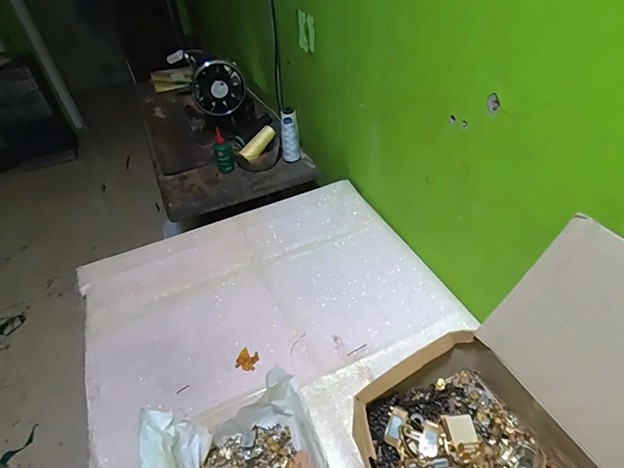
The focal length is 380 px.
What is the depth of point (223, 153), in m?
0.95
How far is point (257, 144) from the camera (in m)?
0.97
